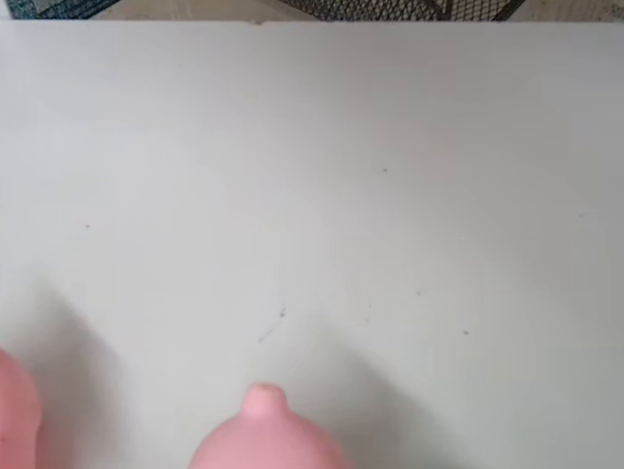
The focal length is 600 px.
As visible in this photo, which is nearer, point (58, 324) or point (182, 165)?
point (58, 324)

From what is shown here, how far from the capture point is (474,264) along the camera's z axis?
0.151m

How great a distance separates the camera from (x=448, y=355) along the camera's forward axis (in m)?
0.136

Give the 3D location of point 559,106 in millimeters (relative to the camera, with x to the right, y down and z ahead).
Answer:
(75, -37, 187)

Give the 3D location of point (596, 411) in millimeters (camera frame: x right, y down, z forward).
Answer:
(58, 34, 127)

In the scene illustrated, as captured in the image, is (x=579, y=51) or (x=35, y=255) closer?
(x=35, y=255)

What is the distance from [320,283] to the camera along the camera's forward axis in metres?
0.149

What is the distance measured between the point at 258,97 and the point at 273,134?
0.019 meters

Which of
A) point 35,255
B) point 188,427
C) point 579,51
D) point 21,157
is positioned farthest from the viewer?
point 579,51

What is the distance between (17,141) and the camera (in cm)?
18.5

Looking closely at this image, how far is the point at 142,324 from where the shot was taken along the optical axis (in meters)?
0.142

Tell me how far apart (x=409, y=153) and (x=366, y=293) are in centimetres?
4.8

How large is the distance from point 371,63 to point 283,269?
86mm

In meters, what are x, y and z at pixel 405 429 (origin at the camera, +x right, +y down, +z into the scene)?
(0.019, 0.037, 0.126)

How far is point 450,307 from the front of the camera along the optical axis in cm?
14.4

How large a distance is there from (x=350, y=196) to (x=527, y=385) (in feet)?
0.208

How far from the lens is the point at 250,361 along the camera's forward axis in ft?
0.446

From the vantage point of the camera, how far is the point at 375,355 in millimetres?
136

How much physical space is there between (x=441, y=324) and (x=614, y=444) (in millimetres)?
40

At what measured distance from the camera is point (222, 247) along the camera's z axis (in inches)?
6.15

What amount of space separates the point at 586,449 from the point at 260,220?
90 millimetres

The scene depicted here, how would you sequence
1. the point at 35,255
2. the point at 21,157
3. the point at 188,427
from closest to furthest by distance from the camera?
the point at 188,427 < the point at 35,255 < the point at 21,157
